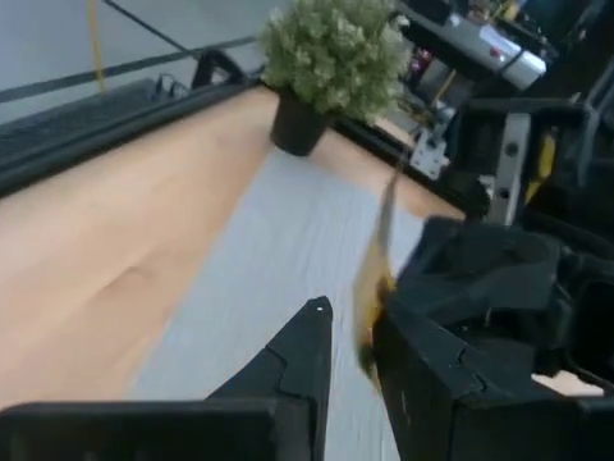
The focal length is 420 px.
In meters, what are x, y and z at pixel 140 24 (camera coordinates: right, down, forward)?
(-1.091, -1.341, 2.708)

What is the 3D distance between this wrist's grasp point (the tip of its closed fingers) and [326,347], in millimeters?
31

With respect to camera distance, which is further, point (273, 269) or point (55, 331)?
point (273, 269)

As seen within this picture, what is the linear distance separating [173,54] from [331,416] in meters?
2.73

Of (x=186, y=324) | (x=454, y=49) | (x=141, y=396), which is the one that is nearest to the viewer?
(x=141, y=396)

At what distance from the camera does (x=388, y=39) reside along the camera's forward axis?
463mm

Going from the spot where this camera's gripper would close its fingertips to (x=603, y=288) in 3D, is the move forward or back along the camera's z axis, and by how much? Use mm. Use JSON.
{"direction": "forward", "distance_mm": 65}

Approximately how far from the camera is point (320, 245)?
1.491ft

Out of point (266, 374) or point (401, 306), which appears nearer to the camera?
point (266, 374)

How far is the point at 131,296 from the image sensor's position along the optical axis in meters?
0.31

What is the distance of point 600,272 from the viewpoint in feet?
0.58

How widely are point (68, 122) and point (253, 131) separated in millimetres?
498

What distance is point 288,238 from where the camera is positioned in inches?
17.29

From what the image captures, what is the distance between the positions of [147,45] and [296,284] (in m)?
2.64

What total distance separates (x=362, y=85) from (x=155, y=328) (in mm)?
337

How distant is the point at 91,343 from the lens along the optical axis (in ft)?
0.90

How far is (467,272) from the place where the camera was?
0.17 metres

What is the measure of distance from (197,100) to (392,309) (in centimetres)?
50.2

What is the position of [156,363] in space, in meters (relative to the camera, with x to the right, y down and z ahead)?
(-0.103, 0.091, 0.283)

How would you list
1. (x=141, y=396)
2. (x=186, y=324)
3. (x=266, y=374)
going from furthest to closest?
(x=186, y=324), (x=141, y=396), (x=266, y=374)

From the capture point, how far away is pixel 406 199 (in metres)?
0.62

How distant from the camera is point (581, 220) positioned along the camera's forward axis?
226 millimetres

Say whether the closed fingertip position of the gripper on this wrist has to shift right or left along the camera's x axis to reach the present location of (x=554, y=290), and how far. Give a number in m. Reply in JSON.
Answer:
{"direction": "right", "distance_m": 0.096}

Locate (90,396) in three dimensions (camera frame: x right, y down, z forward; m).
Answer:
(-0.132, 0.101, 0.251)

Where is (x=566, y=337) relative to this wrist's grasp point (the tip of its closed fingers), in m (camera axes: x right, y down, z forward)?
(0.103, 0.027, 0.069)

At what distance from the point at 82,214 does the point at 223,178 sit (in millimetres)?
158

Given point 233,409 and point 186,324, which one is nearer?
point 233,409
